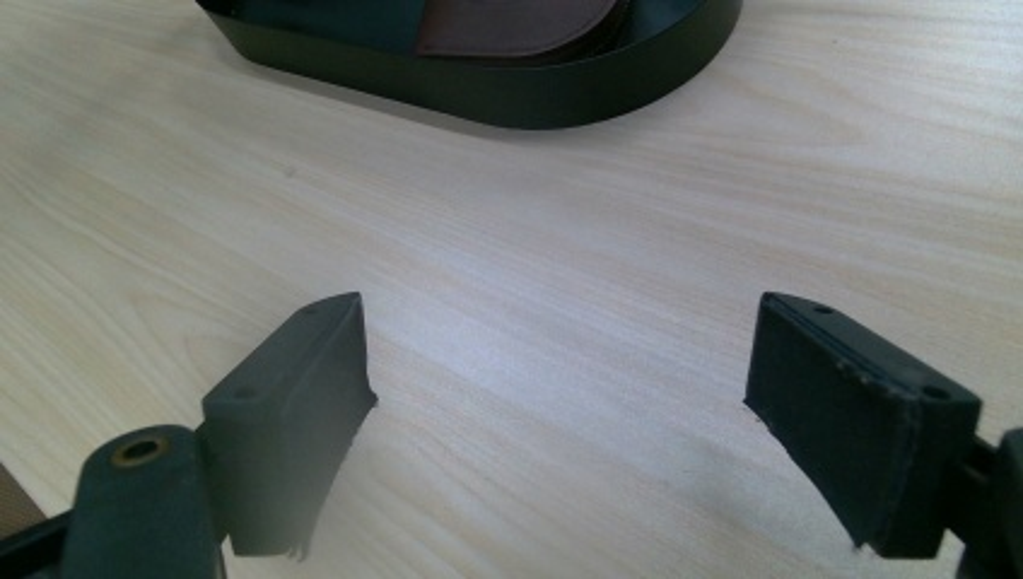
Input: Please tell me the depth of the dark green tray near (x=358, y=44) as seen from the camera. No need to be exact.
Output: In camera coordinates, the dark green tray near (x=358, y=44) has a depth of 215 mm.
